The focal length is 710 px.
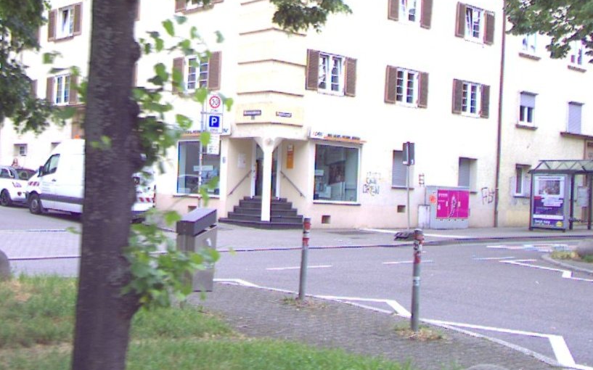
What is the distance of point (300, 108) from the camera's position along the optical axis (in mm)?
24808

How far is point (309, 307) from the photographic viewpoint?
319 inches

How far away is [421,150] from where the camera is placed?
29.4 meters

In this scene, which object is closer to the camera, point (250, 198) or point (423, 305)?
point (423, 305)

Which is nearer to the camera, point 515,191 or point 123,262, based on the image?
point 123,262

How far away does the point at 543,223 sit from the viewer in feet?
100

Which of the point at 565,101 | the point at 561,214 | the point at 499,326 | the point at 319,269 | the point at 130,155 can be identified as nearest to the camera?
the point at 130,155

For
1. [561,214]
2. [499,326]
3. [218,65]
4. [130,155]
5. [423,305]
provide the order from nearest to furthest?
1. [130,155]
2. [499,326]
3. [423,305]
4. [218,65]
5. [561,214]

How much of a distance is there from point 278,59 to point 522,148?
1467 cm

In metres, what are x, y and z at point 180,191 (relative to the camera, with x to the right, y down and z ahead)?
(-0.53, 0.03, 3.25)

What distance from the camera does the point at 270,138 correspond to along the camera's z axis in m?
24.1

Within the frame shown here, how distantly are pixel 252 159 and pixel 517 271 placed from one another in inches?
532

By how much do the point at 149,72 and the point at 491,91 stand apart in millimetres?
30751

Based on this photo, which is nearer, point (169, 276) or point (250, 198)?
point (169, 276)

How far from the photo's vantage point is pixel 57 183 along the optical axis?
22451 mm

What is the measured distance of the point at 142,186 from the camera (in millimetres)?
3318

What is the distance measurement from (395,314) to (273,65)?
16910 mm

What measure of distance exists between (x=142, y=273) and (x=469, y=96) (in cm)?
2979

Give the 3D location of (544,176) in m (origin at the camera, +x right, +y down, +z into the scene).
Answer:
(9.42, -0.32, 30.74)

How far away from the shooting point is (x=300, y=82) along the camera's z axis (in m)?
24.8

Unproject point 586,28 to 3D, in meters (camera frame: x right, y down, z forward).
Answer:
(5.77, -3.09, 16.21)

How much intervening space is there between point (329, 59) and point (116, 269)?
78.4 ft

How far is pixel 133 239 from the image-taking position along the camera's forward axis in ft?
10.8
